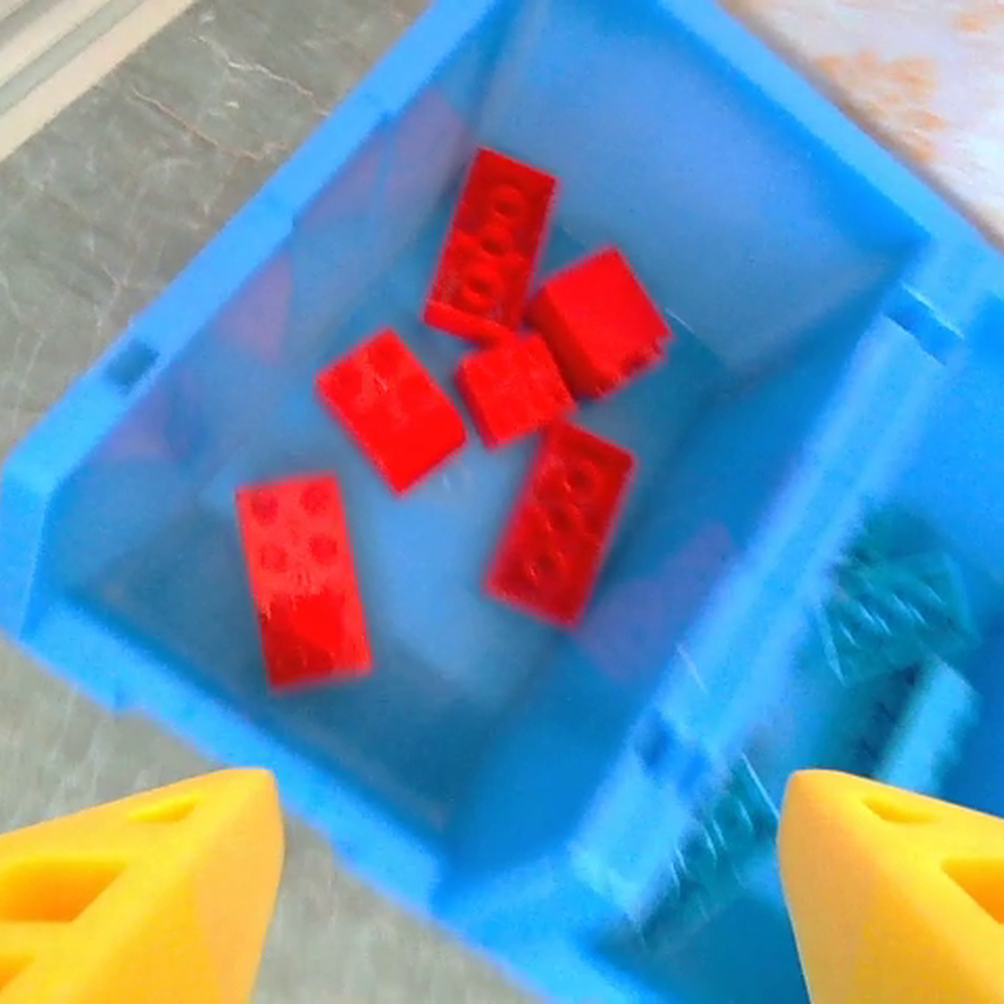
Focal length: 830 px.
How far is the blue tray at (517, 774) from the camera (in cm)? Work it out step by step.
Actual size ≈ 24.4 cm
Edges: (398, 898), (975, 231)
Size in the image = √((975 − 398)² + (898 − 231)²) = 882 px
Depth = focal length × actual size / size in the image = 830 × 24.4 / 882 = 23.0 cm
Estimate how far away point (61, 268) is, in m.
0.274
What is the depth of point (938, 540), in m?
0.338
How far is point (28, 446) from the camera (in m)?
0.162
